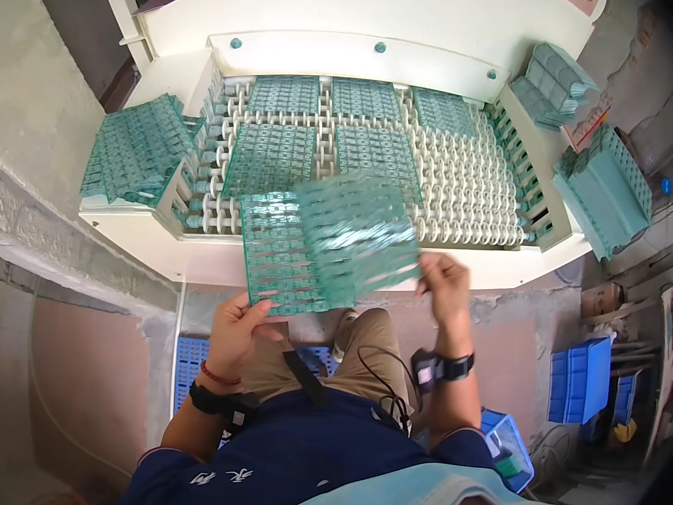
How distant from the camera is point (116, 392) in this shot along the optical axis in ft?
3.23

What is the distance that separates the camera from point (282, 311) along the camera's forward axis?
37.2 cm

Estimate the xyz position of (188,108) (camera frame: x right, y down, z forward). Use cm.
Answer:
(-24.1, -24.5, 38.9)

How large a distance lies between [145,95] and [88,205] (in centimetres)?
24.8

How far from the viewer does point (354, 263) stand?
0.38m

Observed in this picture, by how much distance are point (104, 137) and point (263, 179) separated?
289 mm

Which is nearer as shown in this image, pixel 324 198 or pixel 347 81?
pixel 324 198

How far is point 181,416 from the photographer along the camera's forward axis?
32.4 cm

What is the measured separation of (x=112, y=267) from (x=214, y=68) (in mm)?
673

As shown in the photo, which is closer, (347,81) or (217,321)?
(217,321)

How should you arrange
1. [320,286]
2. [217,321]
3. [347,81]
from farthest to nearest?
[347,81]
[320,286]
[217,321]

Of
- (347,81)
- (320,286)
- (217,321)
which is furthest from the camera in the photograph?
(347,81)

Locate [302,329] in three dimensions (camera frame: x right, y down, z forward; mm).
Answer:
(-149, 355, 1275)

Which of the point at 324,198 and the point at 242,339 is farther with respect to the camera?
the point at 324,198

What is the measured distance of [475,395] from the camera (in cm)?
36.8

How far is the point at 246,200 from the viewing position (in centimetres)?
37.2

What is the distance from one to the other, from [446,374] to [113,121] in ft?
2.18

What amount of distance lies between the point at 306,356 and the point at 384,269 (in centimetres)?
96.8

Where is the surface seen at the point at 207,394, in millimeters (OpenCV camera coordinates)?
(-168, 199, 327)

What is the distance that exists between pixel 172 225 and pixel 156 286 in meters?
0.82

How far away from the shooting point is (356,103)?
546 millimetres

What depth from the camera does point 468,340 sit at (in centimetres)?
36.0

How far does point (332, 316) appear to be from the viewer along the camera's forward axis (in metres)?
1.30
